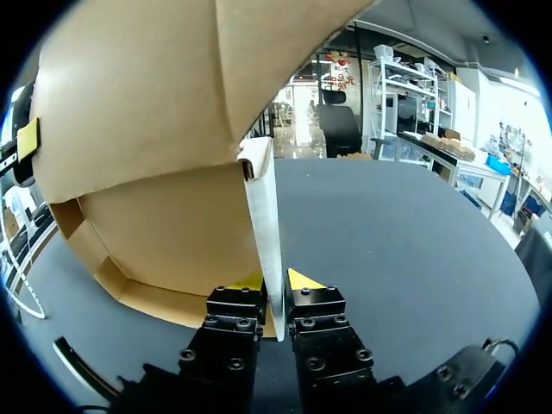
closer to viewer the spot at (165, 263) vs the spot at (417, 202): the spot at (165, 263)
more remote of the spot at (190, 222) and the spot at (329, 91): the spot at (329, 91)
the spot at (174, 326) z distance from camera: 12 cm
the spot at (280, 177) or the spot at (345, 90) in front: the spot at (280, 177)
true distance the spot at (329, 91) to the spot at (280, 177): 156 cm
